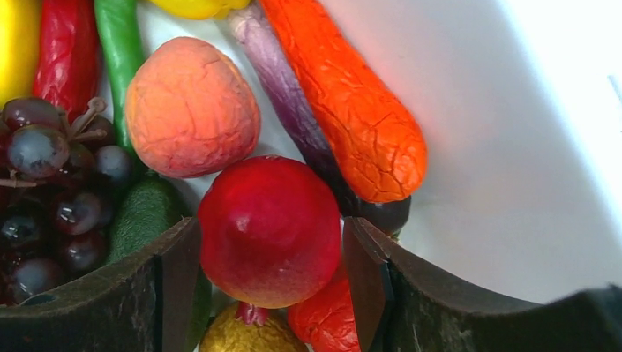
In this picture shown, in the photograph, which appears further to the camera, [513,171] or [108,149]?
[108,149]

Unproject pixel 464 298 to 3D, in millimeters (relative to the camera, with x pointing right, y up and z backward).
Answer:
(28, -22, -71)

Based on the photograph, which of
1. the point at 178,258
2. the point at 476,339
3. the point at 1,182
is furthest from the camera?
the point at 1,182

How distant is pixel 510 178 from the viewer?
0.13m

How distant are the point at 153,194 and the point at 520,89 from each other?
0.526 ft

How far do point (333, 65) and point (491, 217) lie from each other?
90mm

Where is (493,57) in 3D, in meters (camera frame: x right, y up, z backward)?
(0.052, 0.034, -0.111)

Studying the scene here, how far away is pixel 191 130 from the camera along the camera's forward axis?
161 millimetres

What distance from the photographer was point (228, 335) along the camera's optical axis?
0.654 feet

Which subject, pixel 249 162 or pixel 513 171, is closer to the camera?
pixel 513 171

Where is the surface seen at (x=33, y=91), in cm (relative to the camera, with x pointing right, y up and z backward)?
(-14.0, 4.3, -18.3)

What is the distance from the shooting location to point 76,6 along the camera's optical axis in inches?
7.19

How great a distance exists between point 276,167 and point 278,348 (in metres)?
0.10

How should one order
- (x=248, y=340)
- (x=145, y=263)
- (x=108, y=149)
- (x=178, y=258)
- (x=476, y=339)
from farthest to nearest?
(x=248, y=340)
(x=108, y=149)
(x=178, y=258)
(x=145, y=263)
(x=476, y=339)

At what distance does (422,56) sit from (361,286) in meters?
0.08

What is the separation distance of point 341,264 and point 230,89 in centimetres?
10.4

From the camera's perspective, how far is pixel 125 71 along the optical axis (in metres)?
0.19

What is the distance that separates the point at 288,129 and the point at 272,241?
2.70 inches

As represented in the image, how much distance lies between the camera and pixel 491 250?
0.17m

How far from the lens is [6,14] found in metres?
0.17

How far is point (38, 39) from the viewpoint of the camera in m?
0.18

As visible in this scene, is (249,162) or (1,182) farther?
(249,162)

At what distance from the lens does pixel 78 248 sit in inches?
6.31
